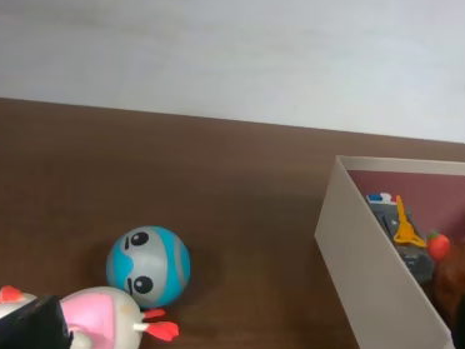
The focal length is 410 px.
(1) If a cloth were dragged sideways across the view toward the right, which would be the final one it met, the duck or the car?
Solution: the car
(2) Would a small rightward shift of the gripper, as seen by the wrist camera, take it toward or away from the blue toy?
Solution: away from
(3) Would the car survive a crop that discards everything to the right of the gripper?
Solution: no
(4) Would pulling the blue toy to the left bring it closer to the centre of the photo?
Solution: no
(5) One statement says the duck is right of the image centre; another says it is left. Which should be accepted, the first or the second?
Solution: the second
